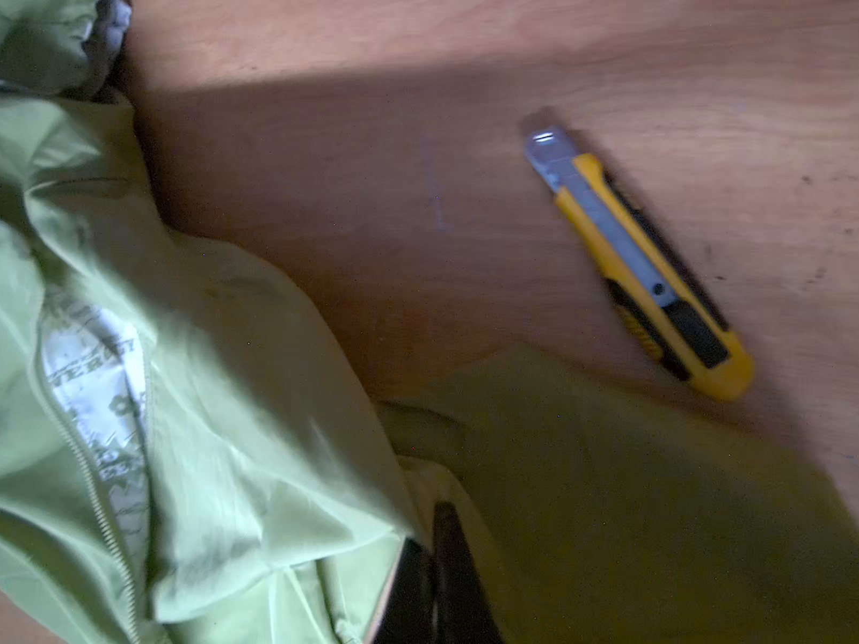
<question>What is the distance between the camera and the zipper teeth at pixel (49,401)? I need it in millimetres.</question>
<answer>Depth: 212 mm.</answer>
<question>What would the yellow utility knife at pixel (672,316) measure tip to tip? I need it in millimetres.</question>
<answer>Probably 159 mm.</answer>
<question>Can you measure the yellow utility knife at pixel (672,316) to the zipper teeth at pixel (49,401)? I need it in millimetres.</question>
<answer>~347 mm</answer>
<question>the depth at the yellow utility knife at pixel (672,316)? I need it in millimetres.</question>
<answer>The yellow utility knife at pixel (672,316) sits about 175 mm away.</answer>
